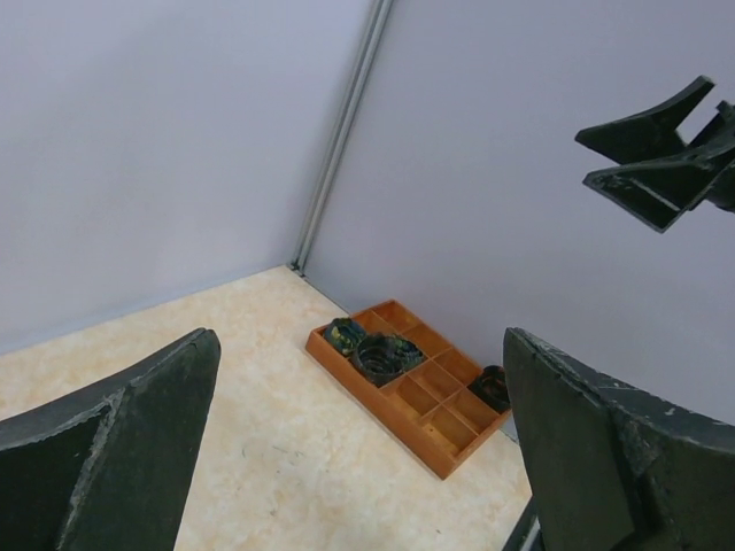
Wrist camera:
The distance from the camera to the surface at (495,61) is 87.5 cm.
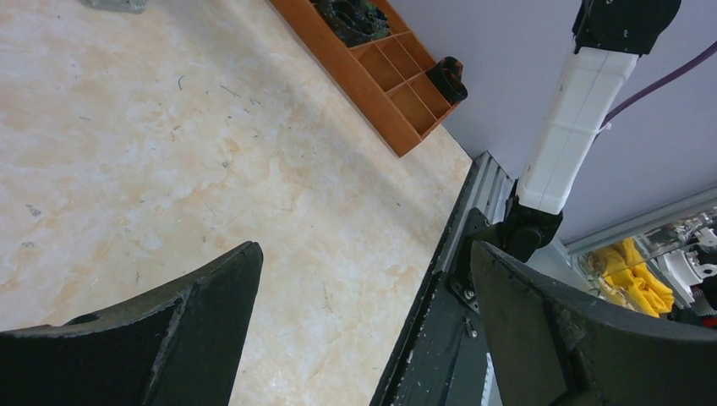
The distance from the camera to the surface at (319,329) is 35.3 cm.
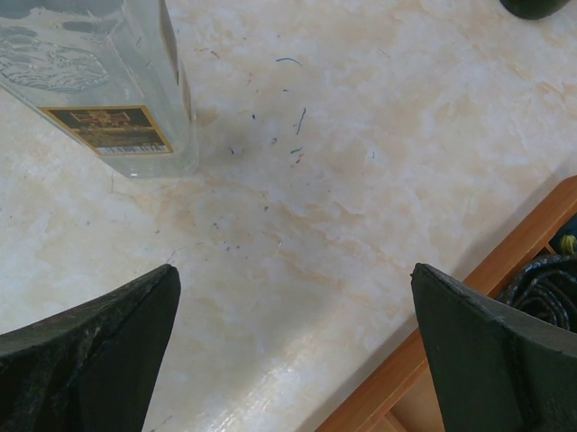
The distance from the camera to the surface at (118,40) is 13.3 cm.
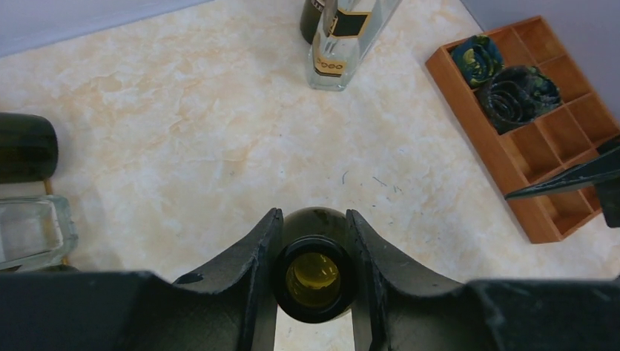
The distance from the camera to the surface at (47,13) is 40.7 cm.
